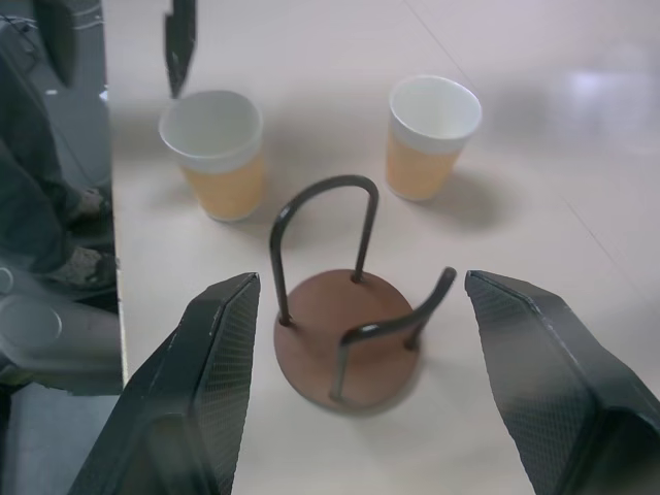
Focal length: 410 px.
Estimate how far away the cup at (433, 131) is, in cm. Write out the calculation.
Real span ≈ 9.8 cm
Opposite edges: (430, 197), (437, 76)
Apparent span = √((437 - 430)² + (197 - 76)²) = 121 px
Depth = focal length × real span / apparent span = 410 × 9.8 / 121 = 33.2 cm
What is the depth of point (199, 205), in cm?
35.6
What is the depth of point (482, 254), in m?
0.336
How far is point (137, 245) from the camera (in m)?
0.333
